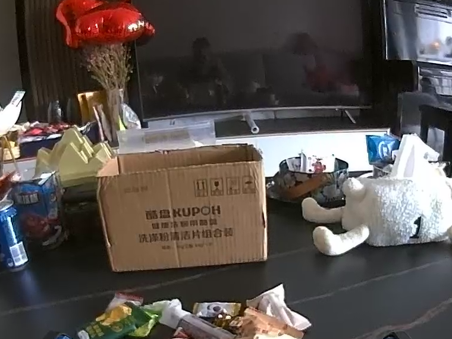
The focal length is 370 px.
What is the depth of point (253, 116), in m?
1.873
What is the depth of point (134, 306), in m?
0.435
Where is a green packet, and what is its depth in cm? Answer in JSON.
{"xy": [124, 317], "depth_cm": 41.0}
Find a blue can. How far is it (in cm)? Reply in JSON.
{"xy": [1, 220], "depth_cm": 51.7}
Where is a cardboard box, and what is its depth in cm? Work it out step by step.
Location: (169, 207)
Endpoints: (101, 214), (266, 201)
Apparent size = sqrt((266 - 101)^2 + (214 - 201)^2) = 166 px
Actual size: about 22.8 cm
Depth = focal length * actual size / apparent size = 370 * 22.8 / 166 = 50.8 cm
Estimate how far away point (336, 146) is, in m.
1.643
